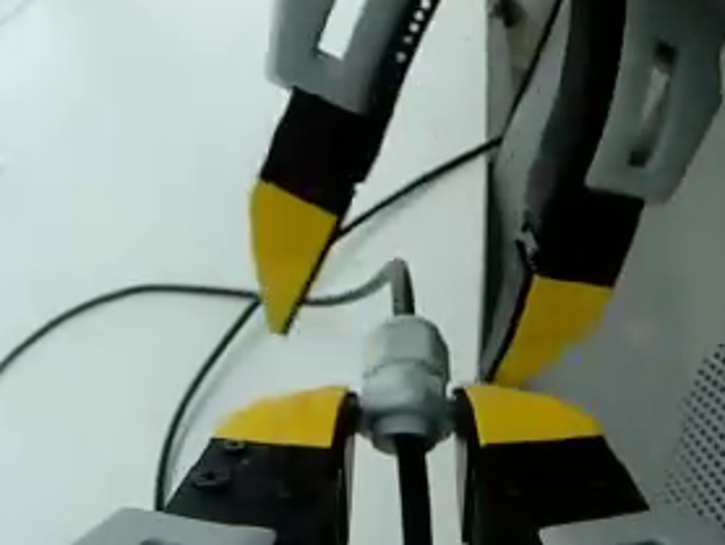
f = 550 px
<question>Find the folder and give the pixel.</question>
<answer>not in this picture</answer>
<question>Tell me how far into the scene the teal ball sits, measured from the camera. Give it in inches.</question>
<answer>not in view</answer>
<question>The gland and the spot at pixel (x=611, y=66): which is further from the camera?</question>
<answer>gland</answer>
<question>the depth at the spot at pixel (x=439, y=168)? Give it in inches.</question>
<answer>15.2</answer>
